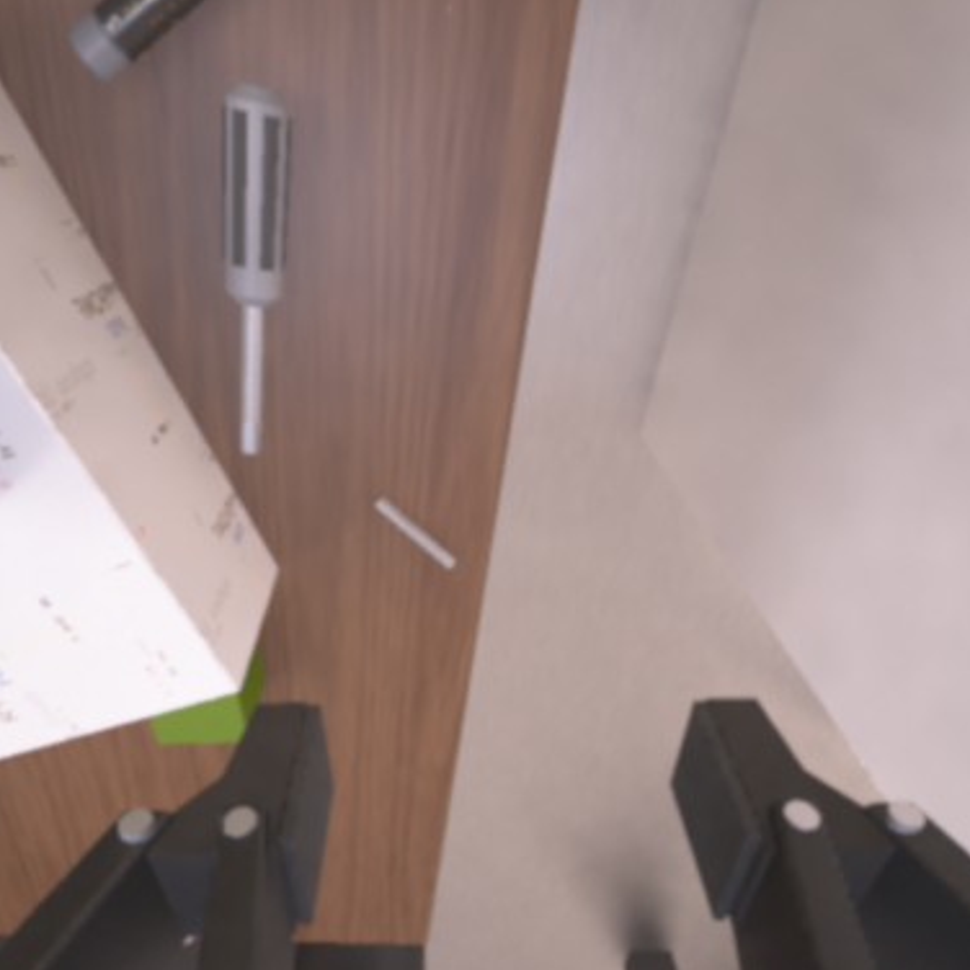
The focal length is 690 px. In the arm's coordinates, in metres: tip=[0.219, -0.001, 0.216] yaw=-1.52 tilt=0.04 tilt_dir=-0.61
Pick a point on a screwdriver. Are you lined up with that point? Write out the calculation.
Screwdriver: at (254, 228)
Going straight down, the gripper lands at: (470, 476)
Error right in the image ≈ -0.055 m
Error up in the image ≈ 0.075 m
Image right, in the arm's axes = (cos(yaw), sin(yaw)) = (cos(-1.52), sin(-1.52)) = (0.051, -0.999)
Image up, in the arm's axes = (-sin(yaw), cos(yaw)) = (0.999, 0.051)
Move = error right * image right + error up * image up = -0.055 * (0.051, -0.999) + 0.075 * (0.999, 0.051) = (0.072, 0.059) m
New position = tip + move = (0.219, -0.001) + (0.072, 0.059) = (0.291, 0.058) m
Distance to move = sqrt(0.072^2 + 0.059^2) = 0.093 m
Lined up (within 0.02 m)? 0.093 >= 0.02, so no
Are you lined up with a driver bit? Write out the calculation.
Driver bit: at (414, 532)
Going straight down, the gripper lands at: (470, 476)
Error right in the image ≈ -0.019 m
Error up in the image ≈ -0.018 m
Image right, in the arm's axes = (cos(yaw), sin(yaw)) = (cos(-1.52), sin(-1.52)) = (0.051, -0.999)
Image up, in the arm's axes = (-sin(yaw), cos(yaw)) = (0.999, 0.051)
Move = error right * image right + error up * image up = -0.019 * (0.051, -0.999) + (-0.018) * (0.999, 0.051) = (-0.019, 0.018) m
New position = tip + move = (0.219, -0.001) + (-0.019, 0.018) = (0.200, 0.017) m
Distance to move = sqrt((-0.019)^2 + 0.018^2) = 0.026 m
Lined up (within 0.02 m)? 0.026 >= 0.02, so no
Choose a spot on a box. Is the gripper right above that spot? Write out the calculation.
Box: at (19, 336)
Going straight down, the gripper lands at: (470, 476)
Error right in the image ≈ -0.098 m
Error up in the image ≈ 0.060 m
Image right, in the arm's axes = (cos(yaw), sin(yaw)) = (cos(-1.52), sin(-1.52)) = (0.051, -0.999)
Image up, in the arm's axes = (-sin(yaw), cos(yaw)) = (0.999, 0.051)
Move = error right * image right + error up * image up = -0.098 * (0.051, -0.999) + 0.060 * (0.999, 0.051) = (0.055, 0.101) m
New position = tip + move = (0.219, -0.001) + (0.055, 0.101) = (0.274, 0.100) m
Distance to move = sqrt(0.055^2 + 0.101^2) = 0.115 m
Lined up (within 0.02 m)? 0.115 >= 0.02, so no
